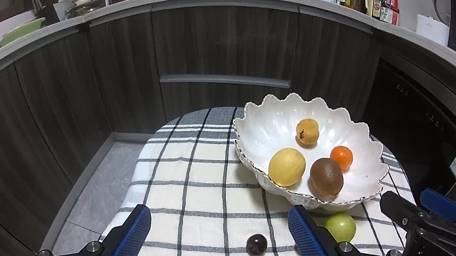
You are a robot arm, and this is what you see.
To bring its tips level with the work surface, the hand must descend 5.1in.
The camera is 9.6in above the work surface.
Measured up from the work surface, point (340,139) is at 1.1in.
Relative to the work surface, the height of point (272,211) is 0.0in.
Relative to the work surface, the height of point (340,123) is 2.0in.
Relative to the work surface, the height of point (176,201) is 0.0in.
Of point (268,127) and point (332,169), point (332,169) is higher.
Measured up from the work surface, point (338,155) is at 1.6in.
